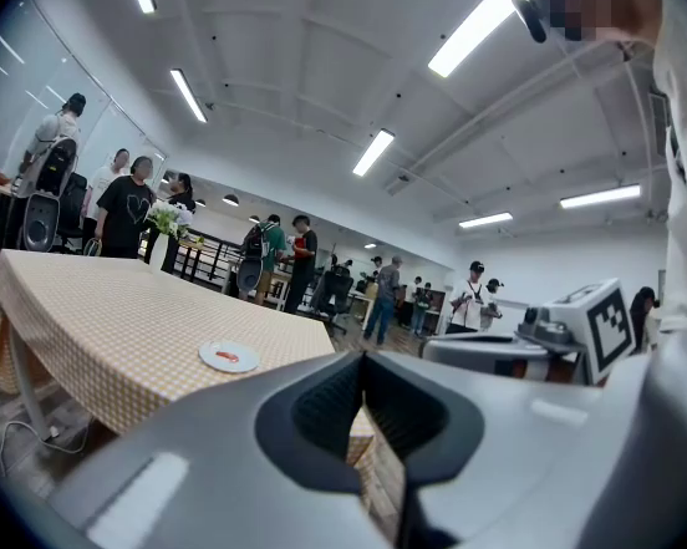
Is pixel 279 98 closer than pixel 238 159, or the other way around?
pixel 279 98

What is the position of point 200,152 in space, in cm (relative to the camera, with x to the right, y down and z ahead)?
(-327.5, -264.5, 317.4)

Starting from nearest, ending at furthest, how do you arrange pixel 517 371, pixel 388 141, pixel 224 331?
pixel 517 371, pixel 224 331, pixel 388 141

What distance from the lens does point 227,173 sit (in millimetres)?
3399

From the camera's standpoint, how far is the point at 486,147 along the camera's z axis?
200.1cm

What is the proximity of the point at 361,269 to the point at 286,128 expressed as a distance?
13.252 ft

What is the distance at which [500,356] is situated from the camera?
0.367 ft

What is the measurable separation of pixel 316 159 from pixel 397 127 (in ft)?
6.609

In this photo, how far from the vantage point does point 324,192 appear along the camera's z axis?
3.917 meters

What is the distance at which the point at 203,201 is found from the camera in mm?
5384

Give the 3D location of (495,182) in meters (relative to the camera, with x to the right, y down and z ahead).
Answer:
(2.755, -1.626, 2.535)

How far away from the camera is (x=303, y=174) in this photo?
148.55 inches

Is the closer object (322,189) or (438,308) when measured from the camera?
(322,189)

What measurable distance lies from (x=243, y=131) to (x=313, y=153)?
1741 mm

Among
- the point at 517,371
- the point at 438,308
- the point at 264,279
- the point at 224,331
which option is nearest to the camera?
the point at 517,371

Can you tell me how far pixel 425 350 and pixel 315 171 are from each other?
4423 mm

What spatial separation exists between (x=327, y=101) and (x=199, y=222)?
5.661 meters

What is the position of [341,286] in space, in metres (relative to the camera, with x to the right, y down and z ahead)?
(-0.032, 0.204, 3.045)

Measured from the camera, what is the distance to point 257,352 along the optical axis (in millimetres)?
506

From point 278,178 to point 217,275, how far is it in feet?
8.021

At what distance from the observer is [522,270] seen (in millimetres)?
3215

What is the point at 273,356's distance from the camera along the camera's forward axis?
1.721 feet

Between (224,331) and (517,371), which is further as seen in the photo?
(224,331)
